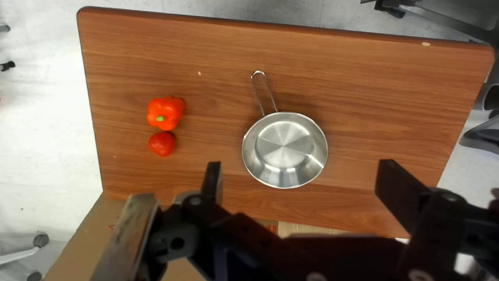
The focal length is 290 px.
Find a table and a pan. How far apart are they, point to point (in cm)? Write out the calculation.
Table: pixel (370, 97), depth ≈ 42.7 cm
Pan: pixel (284, 150), depth ≈ 47.0 cm
Offset in the image plane ≈ 14.7 cm
Depth offset = 47.0 − 42.7 = 4.3 cm
Distance = √(offset in the image plane² + depth offset²) = √(14.7² + 4.3²) = 15.3 cm
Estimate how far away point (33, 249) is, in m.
1.702
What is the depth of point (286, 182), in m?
0.479
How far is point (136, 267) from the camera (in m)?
0.081
